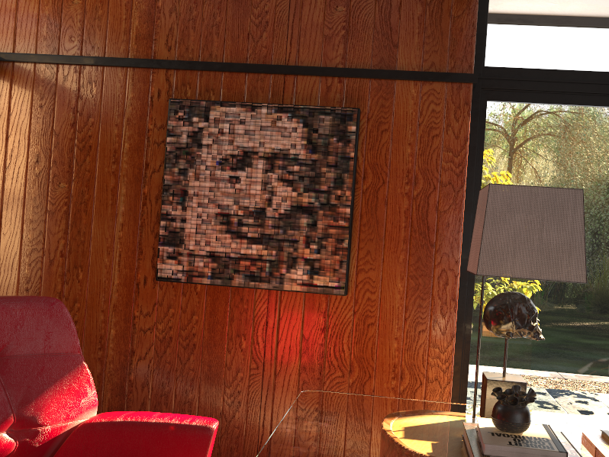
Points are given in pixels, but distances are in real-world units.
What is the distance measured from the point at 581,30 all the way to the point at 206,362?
2.36 meters

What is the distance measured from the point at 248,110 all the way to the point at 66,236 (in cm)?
110

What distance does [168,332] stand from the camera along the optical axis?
3.29 m

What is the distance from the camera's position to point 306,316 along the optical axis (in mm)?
3192

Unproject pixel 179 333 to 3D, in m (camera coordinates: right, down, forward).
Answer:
(-0.60, 0.50, 3.28)

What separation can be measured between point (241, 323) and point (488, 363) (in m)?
1.18

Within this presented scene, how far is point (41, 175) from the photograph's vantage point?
3.40 m

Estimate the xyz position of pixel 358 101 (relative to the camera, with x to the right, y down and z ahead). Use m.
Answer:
(0.25, -0.60, 3.18)

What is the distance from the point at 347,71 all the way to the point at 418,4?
0.45 m

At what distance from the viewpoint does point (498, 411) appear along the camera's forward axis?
1713 mm

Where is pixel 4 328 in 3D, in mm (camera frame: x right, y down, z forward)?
(-780, 261, 1804)

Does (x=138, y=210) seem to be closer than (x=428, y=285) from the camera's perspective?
No

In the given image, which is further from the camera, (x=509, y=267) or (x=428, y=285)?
(x=428, y=285)

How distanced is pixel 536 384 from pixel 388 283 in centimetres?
84

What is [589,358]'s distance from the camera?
121 inches

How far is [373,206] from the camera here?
3.16 m

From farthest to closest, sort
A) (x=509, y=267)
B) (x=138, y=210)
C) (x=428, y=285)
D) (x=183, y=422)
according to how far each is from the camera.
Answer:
(x=138, y=210), (x=428, y=285), (x=509, y=267), (x=183, y=422)

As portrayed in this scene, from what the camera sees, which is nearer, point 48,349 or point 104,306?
point 48,349

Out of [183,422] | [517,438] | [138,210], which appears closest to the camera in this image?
[517,438]

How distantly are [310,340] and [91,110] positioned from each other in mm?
1550

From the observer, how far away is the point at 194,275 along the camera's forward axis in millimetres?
3210

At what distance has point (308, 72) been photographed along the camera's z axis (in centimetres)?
320

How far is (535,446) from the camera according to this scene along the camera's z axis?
161cm
